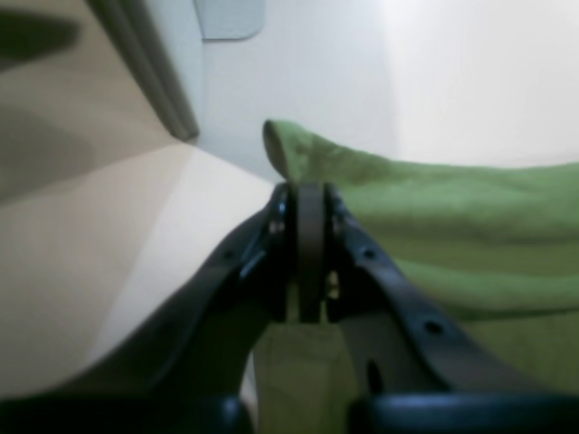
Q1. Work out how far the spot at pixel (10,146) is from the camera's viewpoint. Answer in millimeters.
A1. about 294 millimeters

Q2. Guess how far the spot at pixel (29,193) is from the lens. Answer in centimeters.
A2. about 28.2 centimeters

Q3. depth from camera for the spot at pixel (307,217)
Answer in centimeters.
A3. about 10.3 centimeters

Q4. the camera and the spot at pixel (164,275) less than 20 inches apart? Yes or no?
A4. yes

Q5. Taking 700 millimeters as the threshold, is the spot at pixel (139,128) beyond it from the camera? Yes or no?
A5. no

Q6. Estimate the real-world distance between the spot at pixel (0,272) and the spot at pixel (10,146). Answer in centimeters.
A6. about 11.0 centimeters

